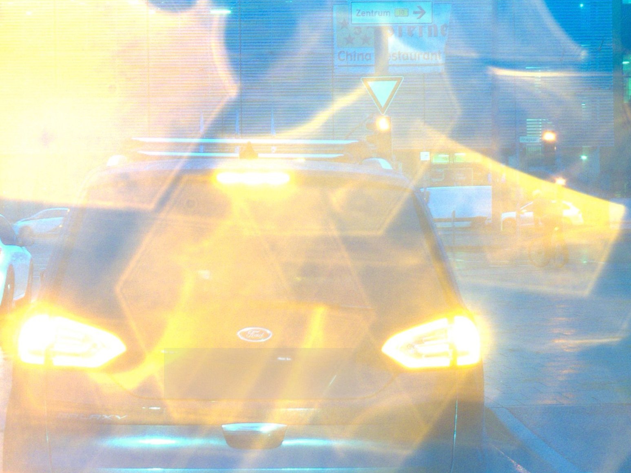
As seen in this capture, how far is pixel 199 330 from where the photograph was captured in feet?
15.6

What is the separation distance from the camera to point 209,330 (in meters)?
4.74

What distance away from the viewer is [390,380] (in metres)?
4.75

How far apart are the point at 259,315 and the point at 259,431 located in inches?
15.2

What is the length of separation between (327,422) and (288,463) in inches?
7.4

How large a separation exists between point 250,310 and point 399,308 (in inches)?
19.9

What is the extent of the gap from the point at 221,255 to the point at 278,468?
2.43ft

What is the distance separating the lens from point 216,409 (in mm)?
4684

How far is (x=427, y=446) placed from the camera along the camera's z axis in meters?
4.67

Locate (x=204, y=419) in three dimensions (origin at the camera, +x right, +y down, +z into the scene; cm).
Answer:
(-37, 61, 468)

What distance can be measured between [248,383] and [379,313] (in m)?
0.50

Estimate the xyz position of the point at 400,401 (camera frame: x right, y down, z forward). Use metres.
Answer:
(0.29, 0.56, 4.74)

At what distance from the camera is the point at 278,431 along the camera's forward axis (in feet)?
15.2

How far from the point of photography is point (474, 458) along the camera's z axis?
477 cm

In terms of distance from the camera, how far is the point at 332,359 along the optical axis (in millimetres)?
4725

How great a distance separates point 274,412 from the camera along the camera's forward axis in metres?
4.71

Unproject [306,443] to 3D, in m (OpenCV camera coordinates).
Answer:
(-0.03, 0.69, 4.66)

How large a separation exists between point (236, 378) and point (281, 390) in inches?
6.4
